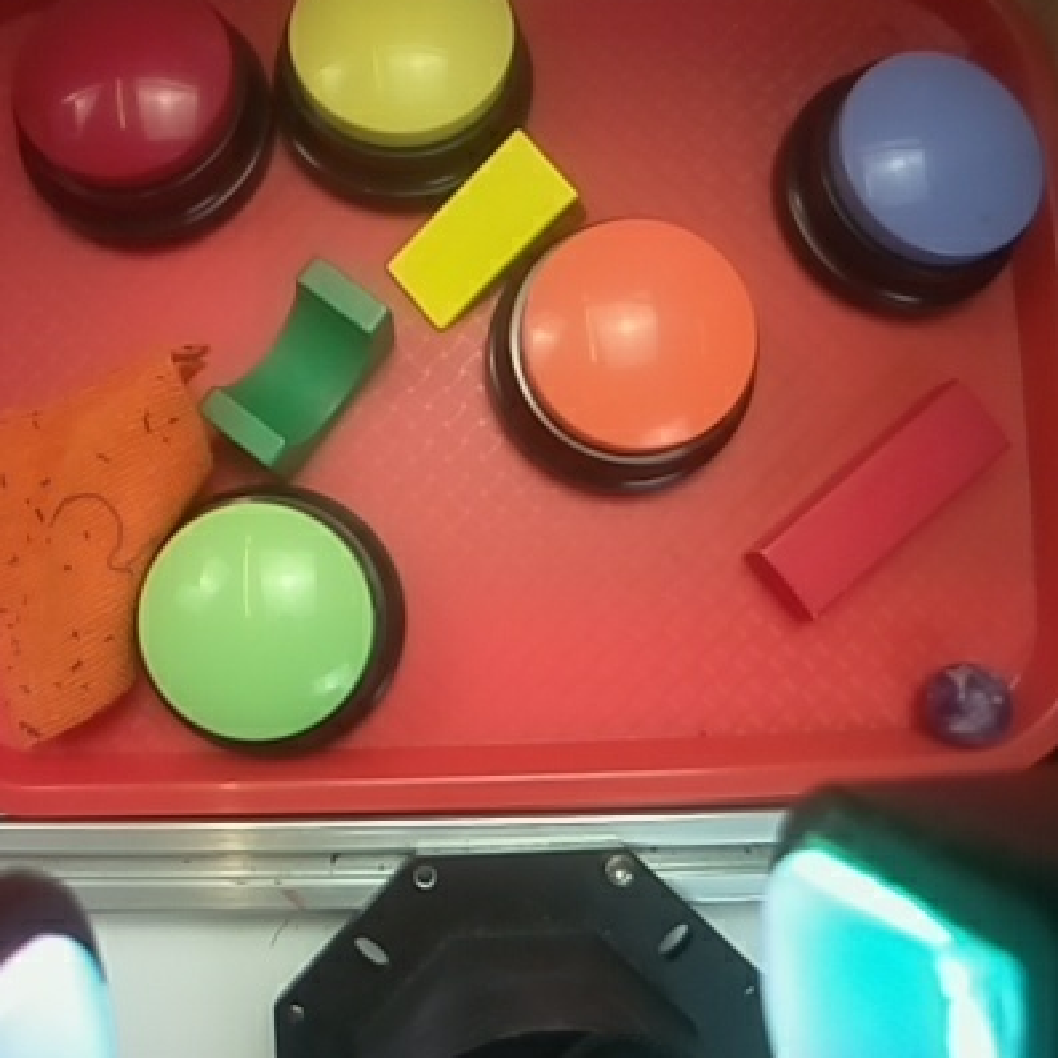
A sideways reach starts at the red block @ (x=880, y=497) and ends at the orange button @ (x=635, y=337). Which image direction is that, left or right?
=> Left.
Should the camera pan left to bring the red block @ (x=880, y=497) to the centre of the shot?
=> No.
